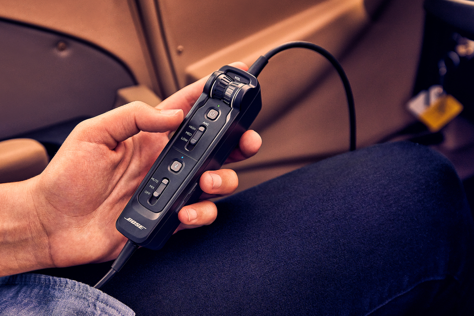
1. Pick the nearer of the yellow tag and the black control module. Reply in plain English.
Looks like the black control module.
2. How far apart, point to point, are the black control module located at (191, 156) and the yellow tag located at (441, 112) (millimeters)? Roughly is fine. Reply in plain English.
I'd say 360 millimeters.
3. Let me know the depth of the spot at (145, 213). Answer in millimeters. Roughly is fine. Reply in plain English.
The depth is 267 millimeters.
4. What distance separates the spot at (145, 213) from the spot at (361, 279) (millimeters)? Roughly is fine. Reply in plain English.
Somewhere around 136 millimeters.
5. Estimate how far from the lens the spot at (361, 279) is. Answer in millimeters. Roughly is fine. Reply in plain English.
About 250 millimeters from the camera.
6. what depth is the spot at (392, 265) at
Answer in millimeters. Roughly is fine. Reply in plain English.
255 millimeters from the camera.
